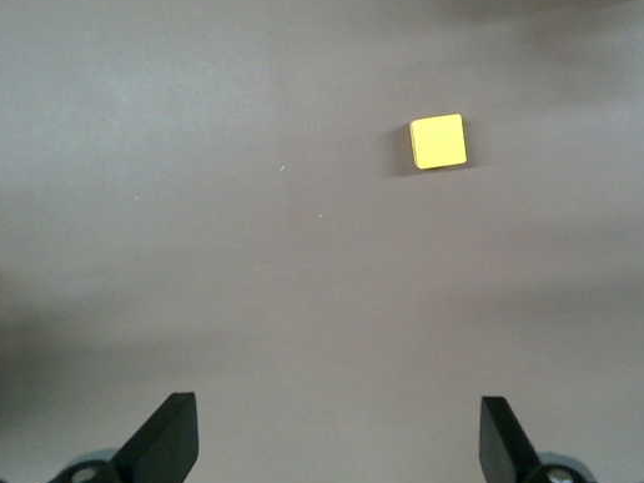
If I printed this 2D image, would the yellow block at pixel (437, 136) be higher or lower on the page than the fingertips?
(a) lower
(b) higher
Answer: b
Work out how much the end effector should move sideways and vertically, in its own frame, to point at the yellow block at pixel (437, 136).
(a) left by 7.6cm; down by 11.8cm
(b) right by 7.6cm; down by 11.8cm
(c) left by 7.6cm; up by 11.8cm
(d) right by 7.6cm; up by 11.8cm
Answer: d
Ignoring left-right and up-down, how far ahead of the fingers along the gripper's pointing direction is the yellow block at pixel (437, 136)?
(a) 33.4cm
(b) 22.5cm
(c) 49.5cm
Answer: a
